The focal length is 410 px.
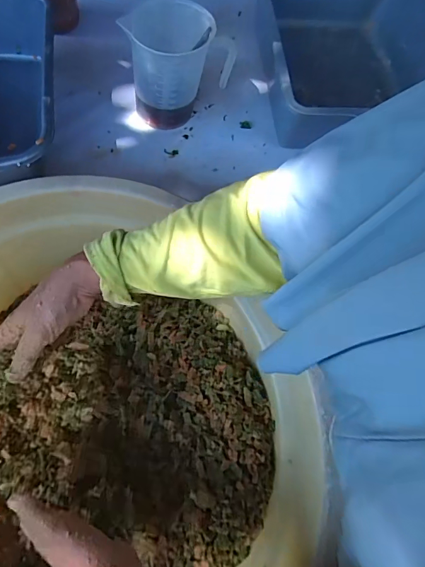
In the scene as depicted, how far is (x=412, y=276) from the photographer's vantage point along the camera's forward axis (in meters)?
0.26

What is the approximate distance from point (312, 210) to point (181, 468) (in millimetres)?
338

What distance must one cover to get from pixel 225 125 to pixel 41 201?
1.036 ft

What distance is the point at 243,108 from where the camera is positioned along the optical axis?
0.64m

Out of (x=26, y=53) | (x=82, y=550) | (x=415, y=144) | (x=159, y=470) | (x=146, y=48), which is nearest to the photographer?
(x=415, y=144)

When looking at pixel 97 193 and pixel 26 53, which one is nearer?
pixel 97 193

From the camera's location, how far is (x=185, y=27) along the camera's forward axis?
1.617ft

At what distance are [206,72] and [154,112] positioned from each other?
0.499ft

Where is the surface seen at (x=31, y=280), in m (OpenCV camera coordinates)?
(-0.296, -0.008, 0.635)

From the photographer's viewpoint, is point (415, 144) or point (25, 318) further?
point (25, 318)

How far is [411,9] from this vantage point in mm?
668

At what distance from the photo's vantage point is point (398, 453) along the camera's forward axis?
0.976 ft

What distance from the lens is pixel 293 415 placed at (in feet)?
1.68

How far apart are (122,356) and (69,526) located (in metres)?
0.23

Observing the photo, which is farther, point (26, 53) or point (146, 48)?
point (26, 53)

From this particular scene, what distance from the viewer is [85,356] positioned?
42.1 centimetres

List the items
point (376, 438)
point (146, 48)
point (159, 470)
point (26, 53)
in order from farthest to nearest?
1. point (26, 53)
2. point (159, 470)
3. point (146, 48)
4. point (376, 438)

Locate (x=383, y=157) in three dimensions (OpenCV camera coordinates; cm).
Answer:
(10.7, -8.3, 26.6)

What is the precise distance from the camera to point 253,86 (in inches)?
26.15

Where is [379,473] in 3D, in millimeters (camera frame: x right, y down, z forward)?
(106, 119, 320)

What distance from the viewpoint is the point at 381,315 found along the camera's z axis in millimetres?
279

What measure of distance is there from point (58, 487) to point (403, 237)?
15.57 inches

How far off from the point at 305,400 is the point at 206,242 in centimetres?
23.2
